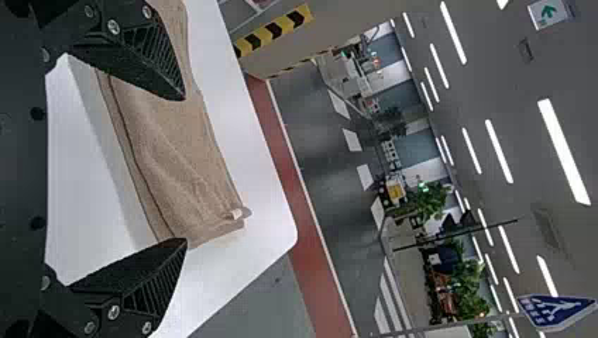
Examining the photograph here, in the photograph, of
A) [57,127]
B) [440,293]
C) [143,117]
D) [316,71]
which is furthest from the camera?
[440,293]

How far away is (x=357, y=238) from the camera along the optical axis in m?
4.802

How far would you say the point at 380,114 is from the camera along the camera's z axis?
13.943 meters

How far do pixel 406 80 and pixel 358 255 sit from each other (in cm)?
1089.6

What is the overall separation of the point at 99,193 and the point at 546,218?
5.876m

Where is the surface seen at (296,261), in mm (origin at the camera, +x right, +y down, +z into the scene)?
(-56, 777, 2539)

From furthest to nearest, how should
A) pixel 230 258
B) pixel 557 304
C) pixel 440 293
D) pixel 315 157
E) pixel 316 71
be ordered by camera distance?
pixel 440 293, pixel 316 71, pixel 315 157, pixel 557 304, pixel 230 258

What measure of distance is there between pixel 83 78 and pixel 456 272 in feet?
47.864

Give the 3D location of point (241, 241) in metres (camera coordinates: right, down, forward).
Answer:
(-0.099, 0.118, 0.489)

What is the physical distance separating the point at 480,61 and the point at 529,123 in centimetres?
154.8

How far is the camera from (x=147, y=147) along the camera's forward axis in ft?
1.123

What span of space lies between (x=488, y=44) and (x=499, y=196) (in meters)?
3.922

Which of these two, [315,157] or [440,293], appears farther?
[440,293]

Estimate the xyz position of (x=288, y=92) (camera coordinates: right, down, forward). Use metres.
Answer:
(-0.201, -1.001, 4.059)

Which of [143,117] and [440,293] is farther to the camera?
[440,293]

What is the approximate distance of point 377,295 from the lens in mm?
4710

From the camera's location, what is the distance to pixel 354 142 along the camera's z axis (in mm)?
7980

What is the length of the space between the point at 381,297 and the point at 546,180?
2.935 m

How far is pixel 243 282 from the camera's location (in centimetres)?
45.7

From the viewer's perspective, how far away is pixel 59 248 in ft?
0.843

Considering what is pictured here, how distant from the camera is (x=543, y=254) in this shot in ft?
17.796

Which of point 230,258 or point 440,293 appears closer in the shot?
point 230,258

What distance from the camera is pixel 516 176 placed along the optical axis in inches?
210.78
